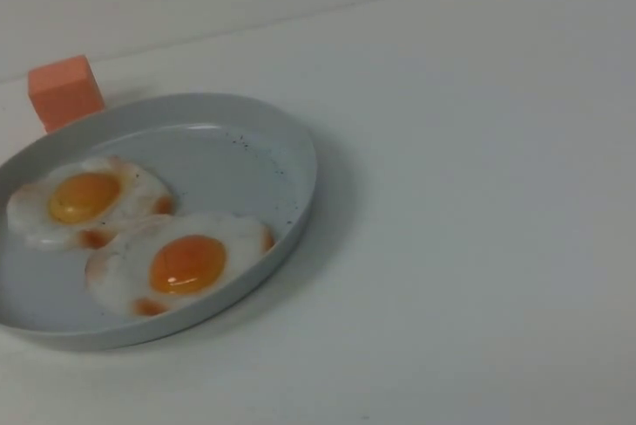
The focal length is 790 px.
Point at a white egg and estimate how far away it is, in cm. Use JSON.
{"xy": [66, 219], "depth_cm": 40.9}
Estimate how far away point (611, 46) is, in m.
0.45
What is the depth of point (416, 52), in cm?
48.3
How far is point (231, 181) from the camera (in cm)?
41.6
